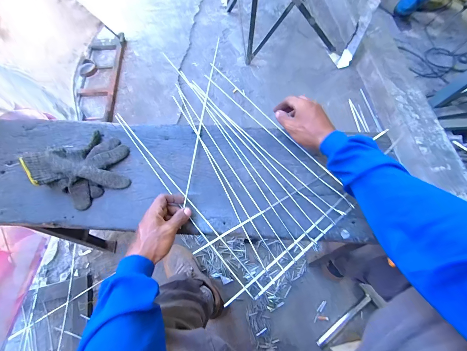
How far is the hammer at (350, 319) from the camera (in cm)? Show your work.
Opposite edges: (371, 286), (323, 350)
Real size across the view ≈ 25.5 cm
Size in the image = √((371 − 323)² + (350 − 286)²) = 80 px
Focal length ≈ 220 px
Depth = focal length × real size ÷ size in the image = 220 × 25.5 ÷ 80 = 70.1 cm
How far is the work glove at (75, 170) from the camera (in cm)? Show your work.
Opposite edges: (31, 183), (129, 149)
Real size across the view ≈ 21.5 cm
Size in the image = √((129 − 31)² + (183 − 149)²) = 104 px
Depth = focal length × real size ÷ size in the image = 220 × 21.5 ÷ 104 = 45.5 cm
